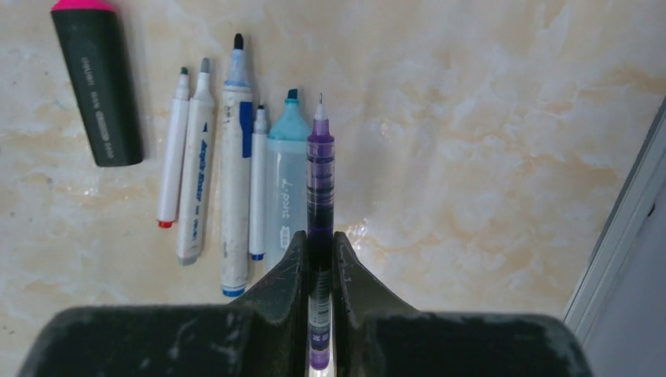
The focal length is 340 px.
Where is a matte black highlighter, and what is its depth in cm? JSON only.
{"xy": [86, 23], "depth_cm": 15.2}
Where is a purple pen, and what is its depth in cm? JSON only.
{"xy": [320, 140], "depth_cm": 9.9}
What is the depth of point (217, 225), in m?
0.195
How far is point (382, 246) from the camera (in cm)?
19.8
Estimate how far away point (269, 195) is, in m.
0.178
